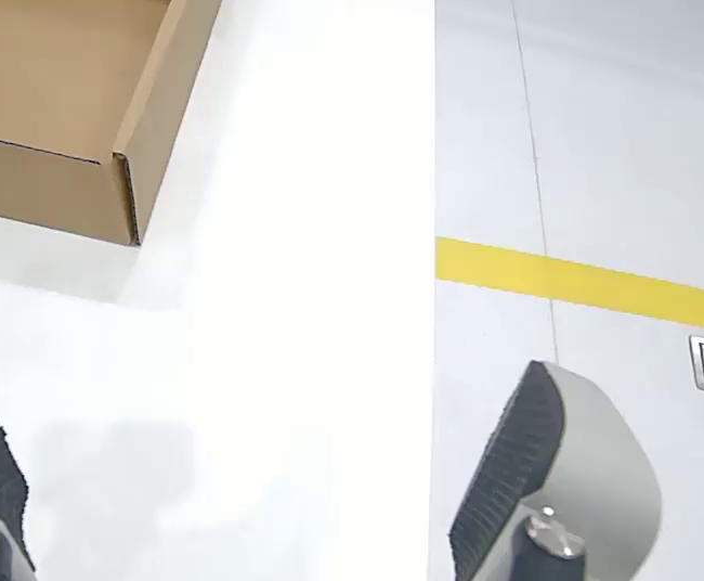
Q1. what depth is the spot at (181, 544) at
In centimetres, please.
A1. 20.9 centimetres

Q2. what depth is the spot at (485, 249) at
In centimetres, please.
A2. 106.6 centimetres

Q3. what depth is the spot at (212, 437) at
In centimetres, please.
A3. 23.3 centimetres

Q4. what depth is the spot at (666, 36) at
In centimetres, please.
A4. 152.1 centimetres

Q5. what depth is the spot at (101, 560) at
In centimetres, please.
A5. 19.7 centimetres

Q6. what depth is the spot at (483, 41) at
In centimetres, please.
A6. 132.2 centimetres

